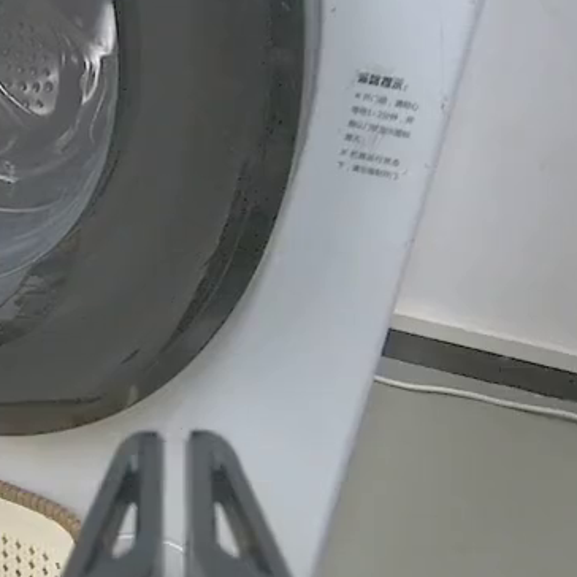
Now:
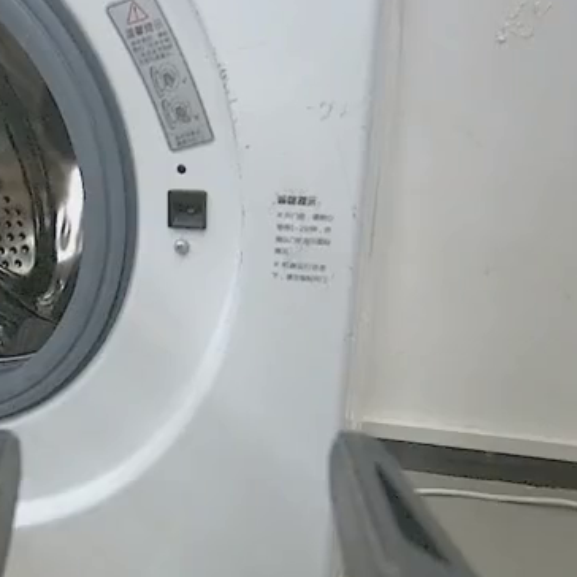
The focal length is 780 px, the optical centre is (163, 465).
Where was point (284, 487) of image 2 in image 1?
[314, 394]
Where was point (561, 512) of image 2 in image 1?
[570, 428]
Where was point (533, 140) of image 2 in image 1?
out of view
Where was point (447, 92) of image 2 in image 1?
out of view
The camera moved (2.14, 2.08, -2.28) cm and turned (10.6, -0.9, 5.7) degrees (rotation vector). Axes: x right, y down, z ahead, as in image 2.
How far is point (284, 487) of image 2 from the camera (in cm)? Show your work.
In image 1: (314, 394)
Lens distortion: small
Corrected for the turn = (314, 394) rotated by (-10.6, 0.9, -5.7) degrees = (326, 523)
Disparity in x = 326 - 284 = 42 px
Pixels from centre = 326 - 163 = 163 px
Depth = (focal length * move right - pixels from centre * move ahead) / disparity = (780 * 2.14 - 163 * (-2.28)) / 42 = (1669.2 - (-371.64)) / 42 = 2040.84 / 42 = 48.6 cm
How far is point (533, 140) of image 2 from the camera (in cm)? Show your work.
In image 1: out of view, so can't triangulate
Depth by eye ~ 81.7 cm
